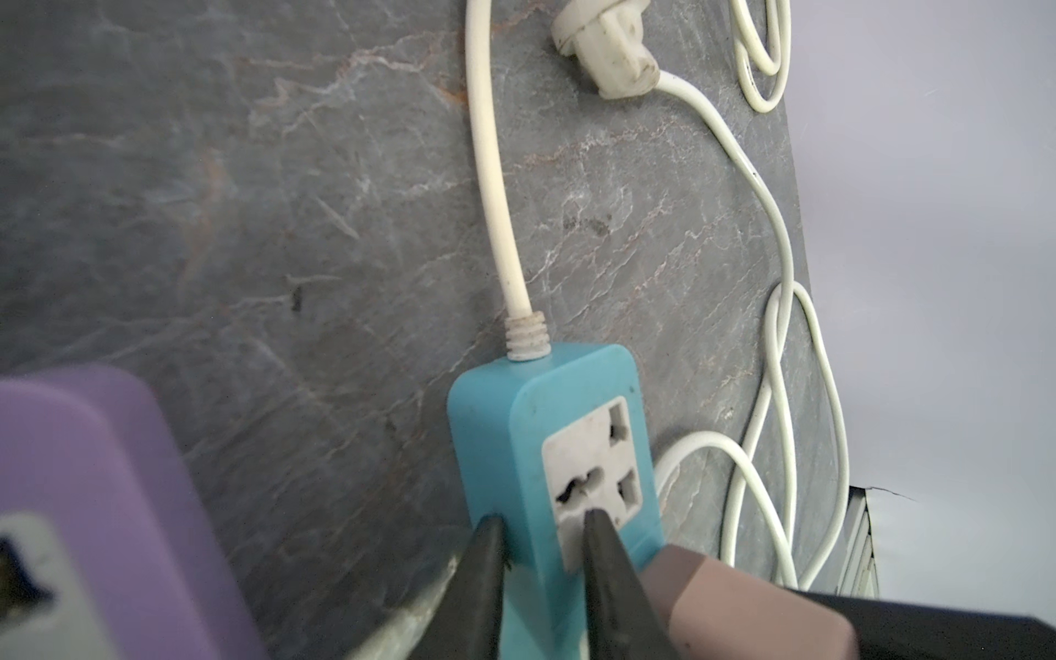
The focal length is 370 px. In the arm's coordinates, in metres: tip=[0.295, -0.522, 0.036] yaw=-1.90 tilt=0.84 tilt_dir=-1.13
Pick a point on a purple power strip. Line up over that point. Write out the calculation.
Purple power strip: pixel (93, 468)
Spot straight below the gripper: (531, 539)
Gap right in the image: about -0.073 m
Gap up in the image: about 0.031 m
Image right, in the arm's axes = (cos(yaw), sin(yaw)) = (cos(-1.90), sin(-1.90)) = (-0.323, -0.946)
Image up, in the arm's axes = (-sin(yaw), cos(yaw)) = (0.946, -0.323)
Move = gap right * image right + gap up * image up = -0.073 * (-0.323, -0.946) + 0.031 * (0.946, -0.323) = (0.053, 0.059) m
Target = tip + move = (0.295, -0.522) + (0.053, 0.059) = (0.348, -0.463) m
Distance to move = sqrt(0.053^2 + 0.059^2) = 0.079 m
Lined up before moving (within 0.02 m)? 0.079 >= 0.02, so no
